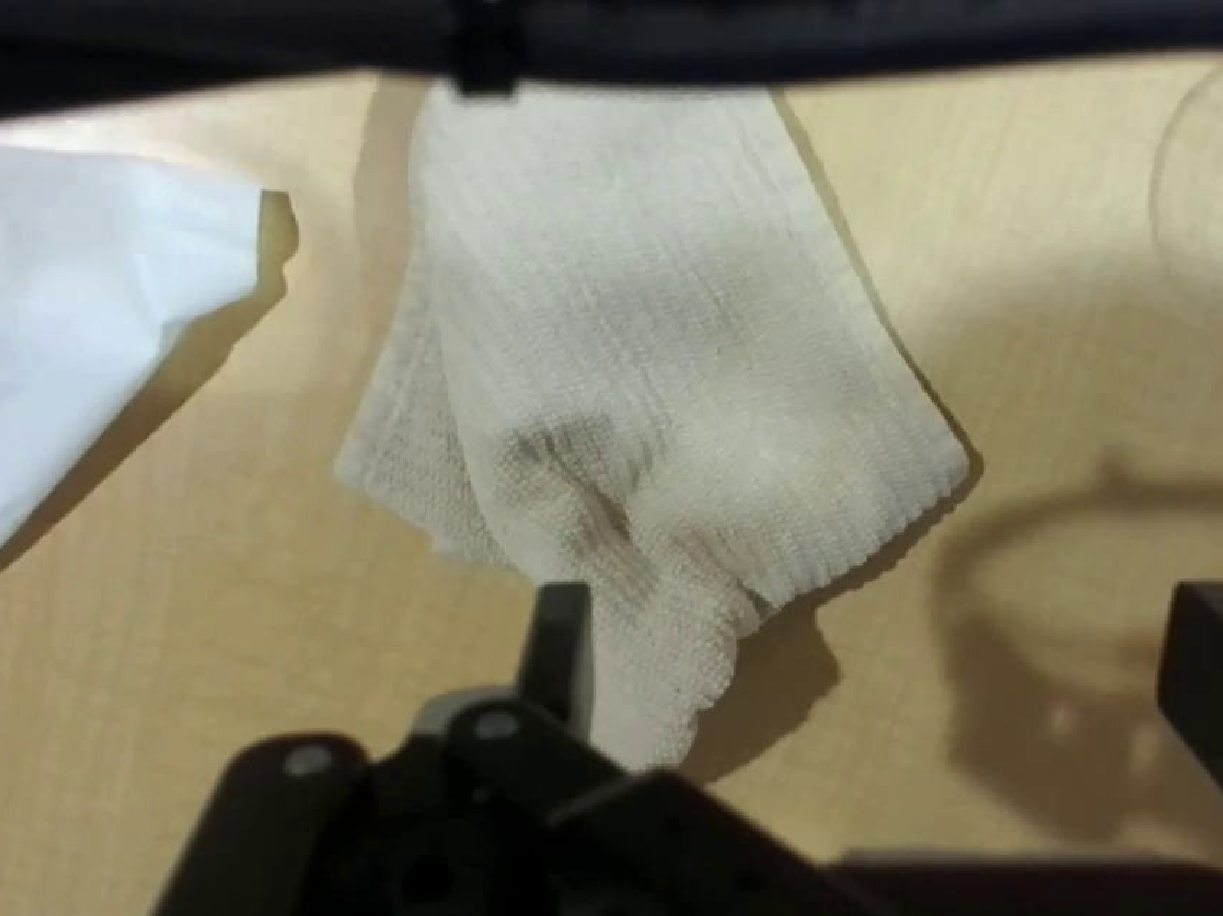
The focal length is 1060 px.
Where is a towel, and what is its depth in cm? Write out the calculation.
Location: (680, 361)
Edge pixels: (413, 137), (837, 579)
Apparent size = √((837 − 413)² + (579 − 137)²) = 612 px
Actual size ≈ 17.4 cm
Depth = focal length × actual size / apparent size = 1060 × 17.4 / 612 = 30.1 cm
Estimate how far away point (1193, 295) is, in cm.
34.5
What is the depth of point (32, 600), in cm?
33.5
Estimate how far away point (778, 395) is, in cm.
32.1
